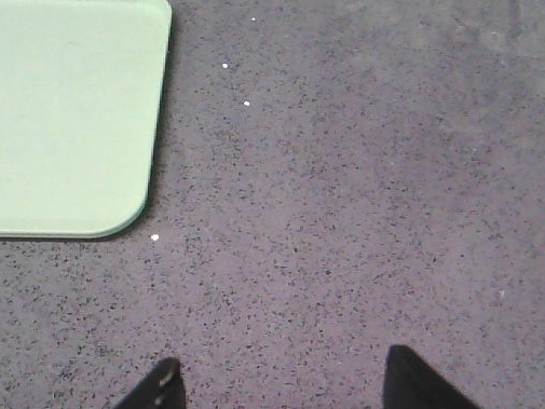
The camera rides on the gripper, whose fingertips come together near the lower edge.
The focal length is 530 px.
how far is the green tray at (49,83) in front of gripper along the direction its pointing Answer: That'd be 344 millimetres.
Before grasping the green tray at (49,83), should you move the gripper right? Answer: no
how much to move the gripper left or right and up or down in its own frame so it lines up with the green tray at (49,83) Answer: Go 189 millimetres to the left and 43 millimetres up.
